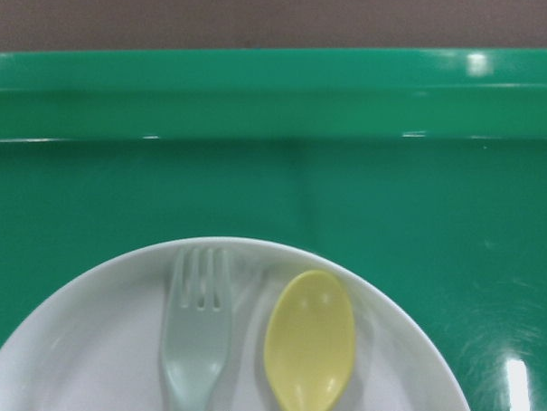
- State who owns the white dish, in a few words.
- Can't tell from the photo.
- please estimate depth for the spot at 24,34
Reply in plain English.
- I'd say 17.7 cm.
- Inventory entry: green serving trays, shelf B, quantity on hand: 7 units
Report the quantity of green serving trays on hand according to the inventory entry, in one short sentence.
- There are 7 units on hand.
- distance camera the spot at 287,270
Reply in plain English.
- Roughly 16.0 cm from the viewpoint.
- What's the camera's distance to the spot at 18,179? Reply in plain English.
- Depth: 17.3 cm.
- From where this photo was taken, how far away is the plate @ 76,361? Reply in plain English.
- I'd estimate 16.3 cm.
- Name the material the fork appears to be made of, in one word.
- Plastic
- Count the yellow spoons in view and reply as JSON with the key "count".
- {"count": 1}
